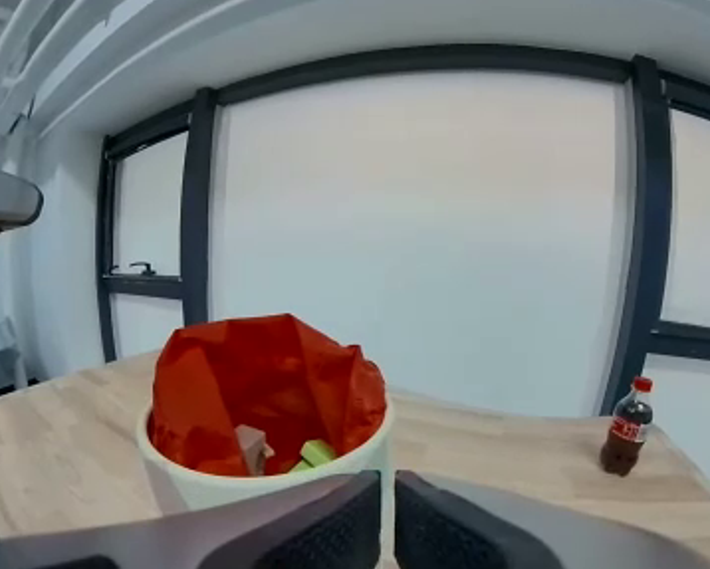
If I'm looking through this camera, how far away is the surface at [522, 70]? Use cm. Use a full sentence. As far as I can tell, the surface at [522, 70] is 82.3 centimeters from the camera.
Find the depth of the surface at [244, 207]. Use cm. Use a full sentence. In camera coordinates, the surface at [244, 207] has a depth of 123.9 centimeters.
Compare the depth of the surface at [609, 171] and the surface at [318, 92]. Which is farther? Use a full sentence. Between the surface at [609, 171] and the surface at [318, 92], the one lying at greater depth is the surface at [318, 92].
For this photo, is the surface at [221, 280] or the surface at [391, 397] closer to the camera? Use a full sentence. Comparing how far the surface at [221, 280] and the surface at [391, 397] are from the camera, the nearer is the surface at [391, 397].
